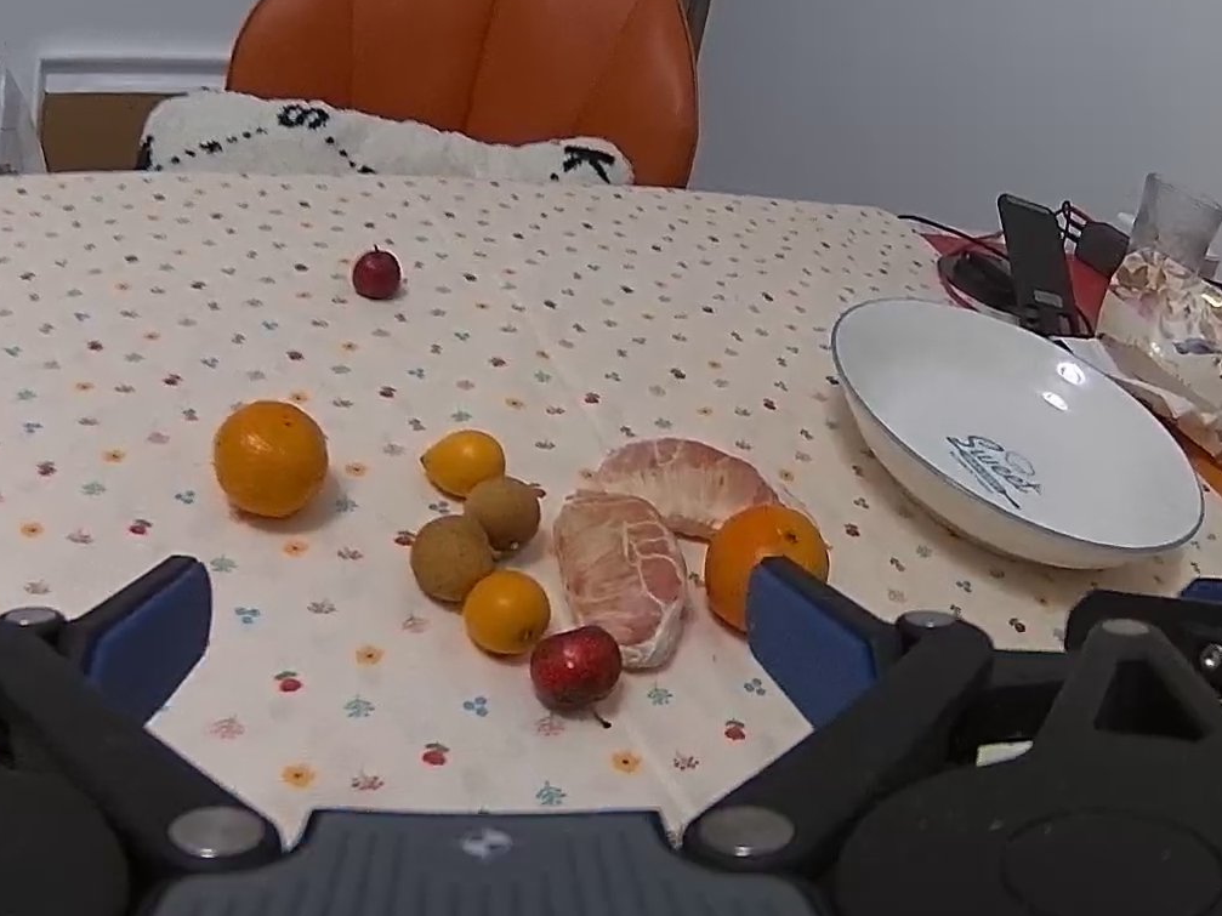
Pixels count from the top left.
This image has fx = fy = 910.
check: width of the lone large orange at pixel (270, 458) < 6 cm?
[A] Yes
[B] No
[A] Yes
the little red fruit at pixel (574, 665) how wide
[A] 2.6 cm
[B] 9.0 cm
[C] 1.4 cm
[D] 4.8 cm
[A] 2.6 cm
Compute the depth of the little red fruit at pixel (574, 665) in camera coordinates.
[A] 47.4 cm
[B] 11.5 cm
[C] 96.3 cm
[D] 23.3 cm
[D] 23.3 cm
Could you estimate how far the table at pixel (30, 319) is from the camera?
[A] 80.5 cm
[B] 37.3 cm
[B] 37.3 cm
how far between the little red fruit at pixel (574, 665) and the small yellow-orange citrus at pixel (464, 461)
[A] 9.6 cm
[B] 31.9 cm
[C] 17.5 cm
[A] 9.6 cm
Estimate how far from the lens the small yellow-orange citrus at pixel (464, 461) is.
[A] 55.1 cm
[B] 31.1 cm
[B] 31.1 cm
